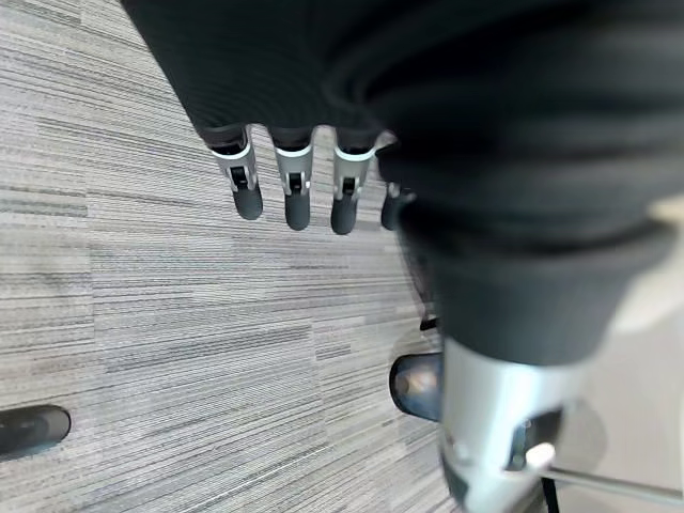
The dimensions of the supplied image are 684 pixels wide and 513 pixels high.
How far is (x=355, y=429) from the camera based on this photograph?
790 millimetres

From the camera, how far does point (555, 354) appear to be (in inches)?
2.59

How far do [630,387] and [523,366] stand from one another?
1.507 meters

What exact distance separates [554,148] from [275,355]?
69.3 centimetres

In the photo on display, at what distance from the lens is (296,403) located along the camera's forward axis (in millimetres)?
707

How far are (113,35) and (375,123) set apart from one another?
769 millimetres

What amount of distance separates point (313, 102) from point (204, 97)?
0.103ft

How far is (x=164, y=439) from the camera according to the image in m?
0.548

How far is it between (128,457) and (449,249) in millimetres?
641

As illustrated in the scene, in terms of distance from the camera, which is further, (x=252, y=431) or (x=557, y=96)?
(x=252, y=431)

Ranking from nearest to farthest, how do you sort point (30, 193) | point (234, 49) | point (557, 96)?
point (557, 96)
point (234, 49)
point (30, 193)

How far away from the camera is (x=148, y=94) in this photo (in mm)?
606

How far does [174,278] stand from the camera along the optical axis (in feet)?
1.939

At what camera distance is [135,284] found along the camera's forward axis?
55.2 cm

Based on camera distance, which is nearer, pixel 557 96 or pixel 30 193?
pixel 557 96

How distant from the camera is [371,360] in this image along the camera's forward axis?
0.850 m

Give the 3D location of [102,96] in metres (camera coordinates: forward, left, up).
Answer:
(0.560, 0.414, 0.300)

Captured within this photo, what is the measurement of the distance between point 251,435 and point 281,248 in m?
0.379

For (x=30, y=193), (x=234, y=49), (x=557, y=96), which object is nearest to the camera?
(x=557, y=96)

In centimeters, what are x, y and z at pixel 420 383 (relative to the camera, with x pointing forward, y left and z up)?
(87.6, -18.6, -28.1)

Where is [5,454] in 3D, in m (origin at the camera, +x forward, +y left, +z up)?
(0.414, 0.433, -0.226)

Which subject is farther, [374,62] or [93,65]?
[93,65]

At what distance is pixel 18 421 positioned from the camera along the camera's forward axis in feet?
1.396
